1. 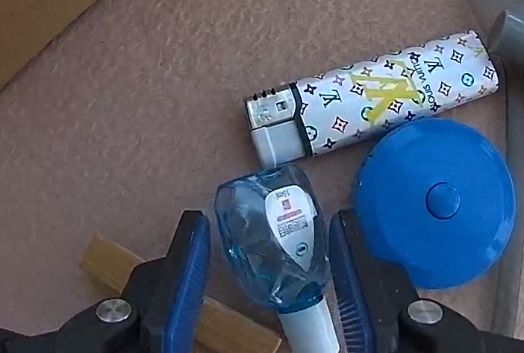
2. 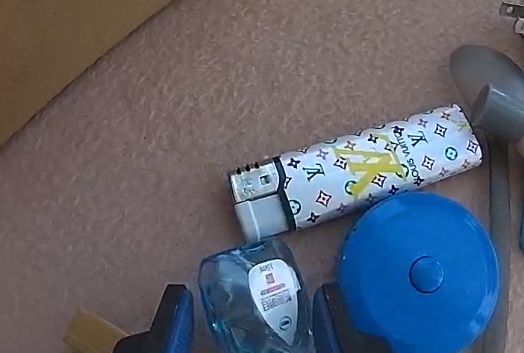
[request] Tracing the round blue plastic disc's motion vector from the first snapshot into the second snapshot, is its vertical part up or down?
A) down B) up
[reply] A
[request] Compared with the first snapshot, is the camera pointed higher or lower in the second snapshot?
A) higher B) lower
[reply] A
